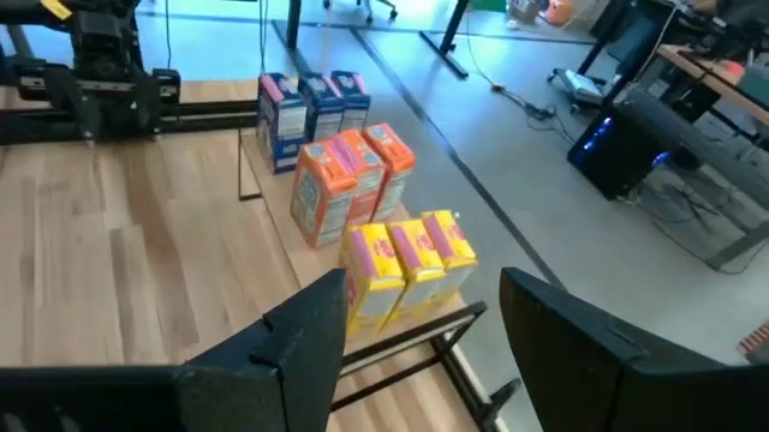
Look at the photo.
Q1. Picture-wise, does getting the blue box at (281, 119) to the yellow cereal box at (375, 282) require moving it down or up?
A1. down

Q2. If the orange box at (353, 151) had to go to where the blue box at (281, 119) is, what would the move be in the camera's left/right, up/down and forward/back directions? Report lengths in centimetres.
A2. 9.7 left; 4.8 up; 3.4 forward

